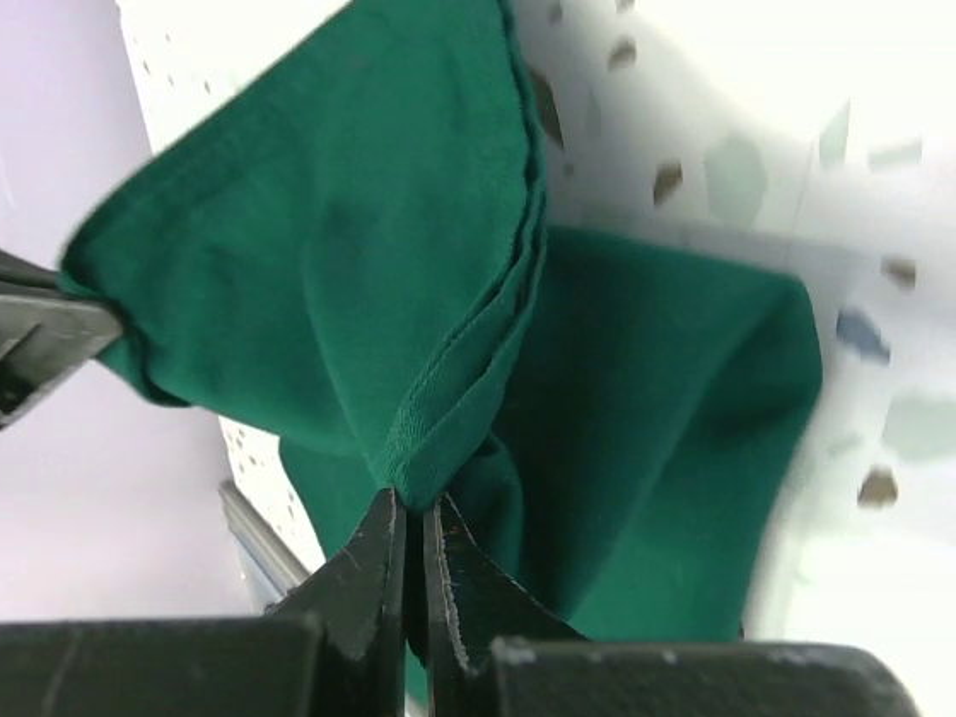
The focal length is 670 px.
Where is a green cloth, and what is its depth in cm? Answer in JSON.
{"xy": [559, 388], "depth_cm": 20.8}
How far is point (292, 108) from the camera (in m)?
0.239
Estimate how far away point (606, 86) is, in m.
0.199
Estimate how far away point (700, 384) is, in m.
0.182
